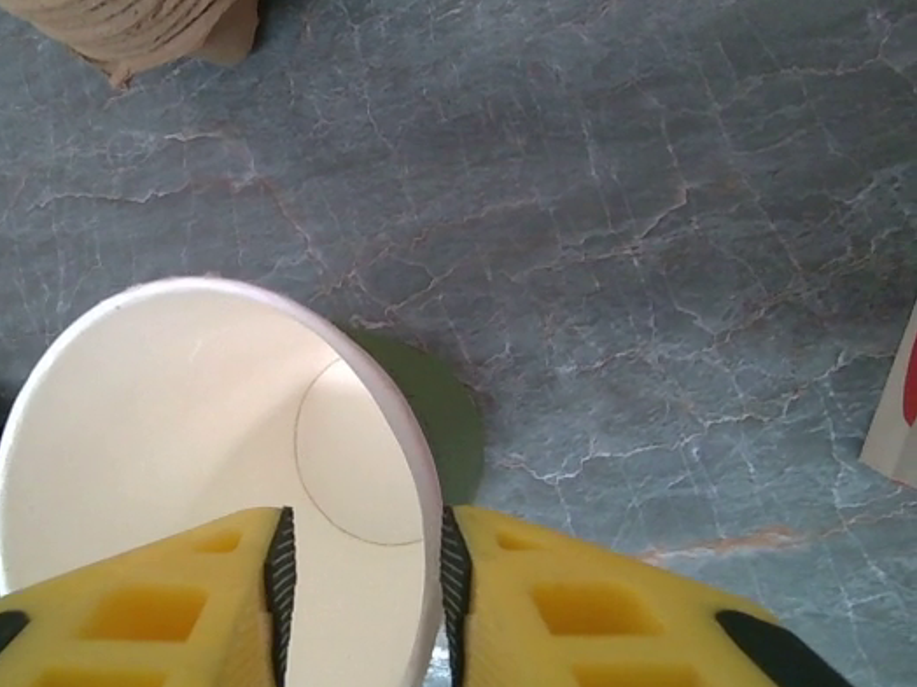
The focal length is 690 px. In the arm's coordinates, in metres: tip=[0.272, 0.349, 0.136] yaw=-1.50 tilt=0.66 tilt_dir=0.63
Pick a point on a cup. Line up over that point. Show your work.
Cup: at (202, 399)
Going straight down, the gripper lands at: (519, 435)
Gap right in the picture ~ -0.065 m
Gap up in the picture ~ 0.014 m
Picture right, in the arm's axes = (cos(yaw), sin(yaw)) = (cos(-1.50), sin(-1.50)) = (0.071, -0.997)
Picture up, in the arm's axes = (-sin(yaw), cos(yaw)) = (0.997, 0.071)
Move = gap right * picture right + gap up * picture up = -0.065 * (0.071, -0.997) + 0.014 * (0.997, 0.071) = (0.009, 0.066) m
Goal = tip + move = (0.272, 0.349) + (0.009, 0.066) = (0.281, 0.415) m
Distance to move = sqrt(0.009**2 + 0.066**2) = 0.067 m
Already lined up (within 0.02 m)? 0.067 >= 0.02, so no
